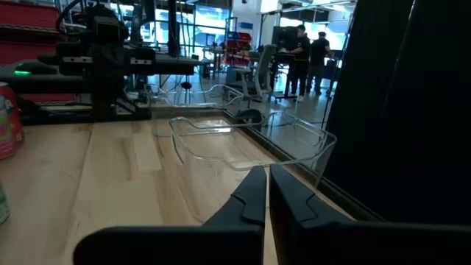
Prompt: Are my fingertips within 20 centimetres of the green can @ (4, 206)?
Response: No

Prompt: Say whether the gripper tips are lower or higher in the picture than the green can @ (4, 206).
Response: Higher

